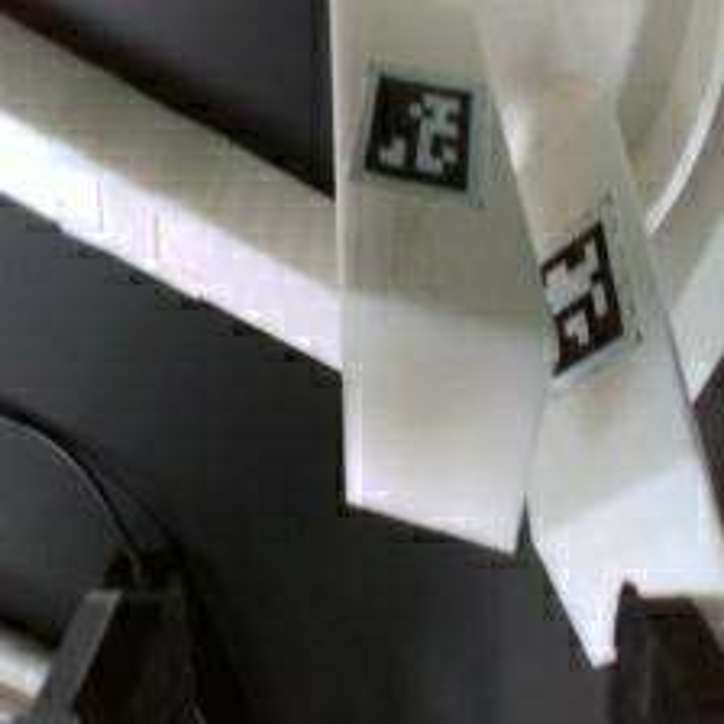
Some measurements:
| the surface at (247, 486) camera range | 28.0 cm |
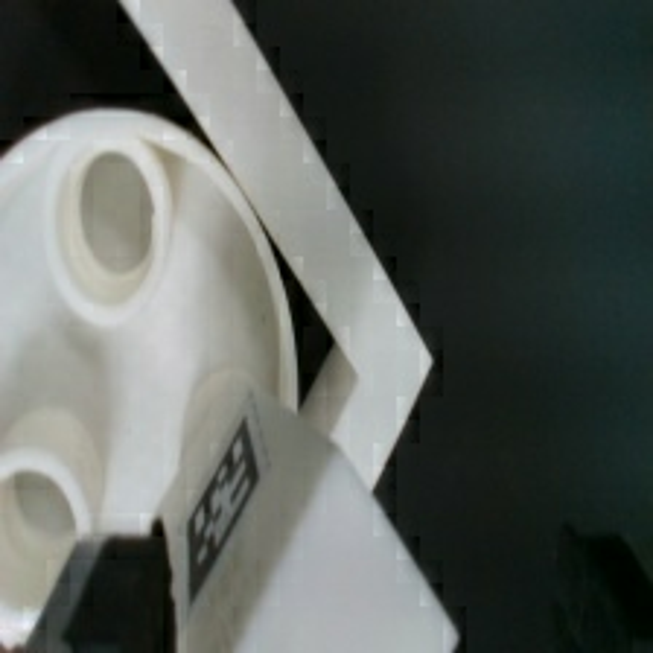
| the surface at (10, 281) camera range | 13.9 cm |
